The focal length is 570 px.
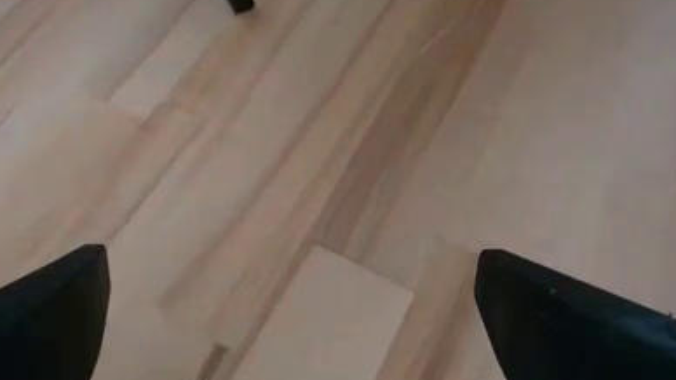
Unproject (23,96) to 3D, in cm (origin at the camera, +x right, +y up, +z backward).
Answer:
(-15.2, 4.5, -25.3)

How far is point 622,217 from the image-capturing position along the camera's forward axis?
23.2cm

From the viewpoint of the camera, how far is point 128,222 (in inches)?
8.75

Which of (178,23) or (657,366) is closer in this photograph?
(657,366)

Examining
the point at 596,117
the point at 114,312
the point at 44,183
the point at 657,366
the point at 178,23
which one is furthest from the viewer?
the point at 178,23

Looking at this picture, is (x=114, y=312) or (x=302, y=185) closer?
(x=114, y=312)

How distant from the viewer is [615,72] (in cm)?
26.9

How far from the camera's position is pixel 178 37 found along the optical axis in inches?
10.80

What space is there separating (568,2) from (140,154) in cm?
21.8

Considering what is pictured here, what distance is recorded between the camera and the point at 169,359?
0.20 metres

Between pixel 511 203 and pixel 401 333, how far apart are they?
70 mm

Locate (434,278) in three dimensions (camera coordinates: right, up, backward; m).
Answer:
(0.035, -0.033, -0.216)

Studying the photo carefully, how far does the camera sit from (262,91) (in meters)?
0.26

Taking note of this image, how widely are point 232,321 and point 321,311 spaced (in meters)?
0.03

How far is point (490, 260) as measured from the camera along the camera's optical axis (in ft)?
0.37

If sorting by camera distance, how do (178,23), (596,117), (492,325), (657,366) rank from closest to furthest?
(657,366) < (492,325) < (596,117) < (178,23)

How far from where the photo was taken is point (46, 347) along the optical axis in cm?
7.4

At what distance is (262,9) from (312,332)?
0.17 m

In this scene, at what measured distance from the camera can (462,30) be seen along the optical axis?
0.28m

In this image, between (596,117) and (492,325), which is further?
(596,117)

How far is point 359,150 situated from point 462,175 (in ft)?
0.14

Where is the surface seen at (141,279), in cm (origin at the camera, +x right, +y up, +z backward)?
(-7.6, -3.5, -21.0)

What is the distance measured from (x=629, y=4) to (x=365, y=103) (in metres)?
0.14
